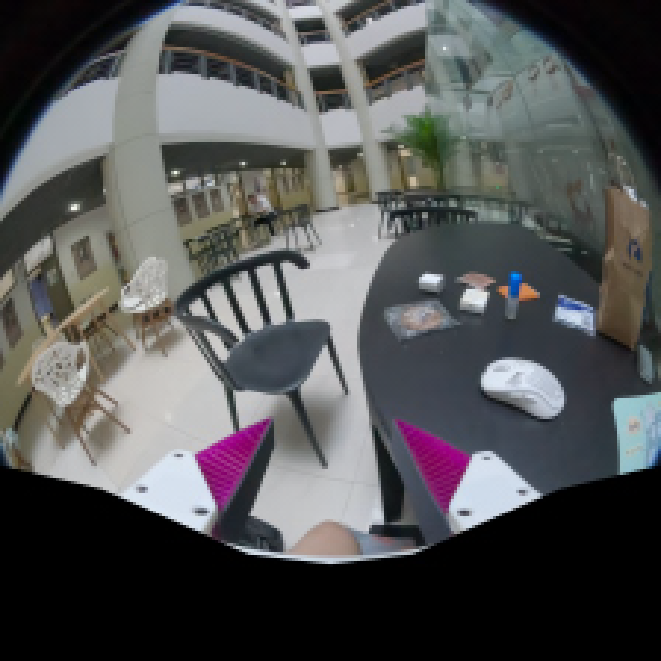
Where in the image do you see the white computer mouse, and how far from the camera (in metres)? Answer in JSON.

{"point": [523, 385], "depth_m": 0.23}

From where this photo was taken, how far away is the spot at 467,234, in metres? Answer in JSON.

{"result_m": 0.91}

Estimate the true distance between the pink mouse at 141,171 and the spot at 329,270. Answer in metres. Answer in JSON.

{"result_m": null}

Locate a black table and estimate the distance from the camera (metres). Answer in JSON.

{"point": [444, 361], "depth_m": 0.34}

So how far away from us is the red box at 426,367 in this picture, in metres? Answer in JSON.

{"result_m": null}

